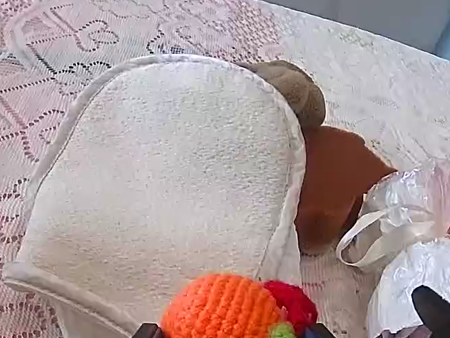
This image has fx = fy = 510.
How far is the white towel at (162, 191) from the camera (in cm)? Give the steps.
Physical span ≈ 14.6 cm
Edge pixels: (19, 246), (302, 138)
Apparent span = √((302 − 19)² + (246 − 138)²) = 303 px
Distance from the camera = focal length × physical span ÷ apparent span = 510 × 14.6 ÷ 303 = 24.6 cm
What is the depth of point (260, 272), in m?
0.223
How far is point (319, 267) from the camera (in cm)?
29.1
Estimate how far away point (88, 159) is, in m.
0.248
